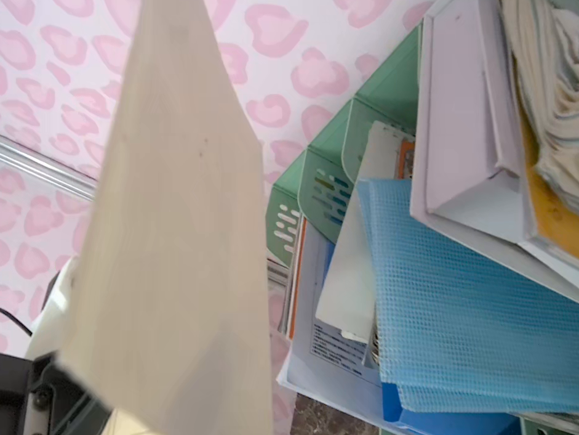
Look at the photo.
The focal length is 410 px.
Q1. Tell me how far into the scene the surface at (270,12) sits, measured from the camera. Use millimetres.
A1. 435 mm

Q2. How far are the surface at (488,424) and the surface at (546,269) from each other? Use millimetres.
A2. 162 mm

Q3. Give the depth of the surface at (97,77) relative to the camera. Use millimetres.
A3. 546 mm

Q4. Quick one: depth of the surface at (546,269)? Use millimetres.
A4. 300 mm

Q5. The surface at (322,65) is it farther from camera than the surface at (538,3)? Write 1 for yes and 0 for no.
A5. 1

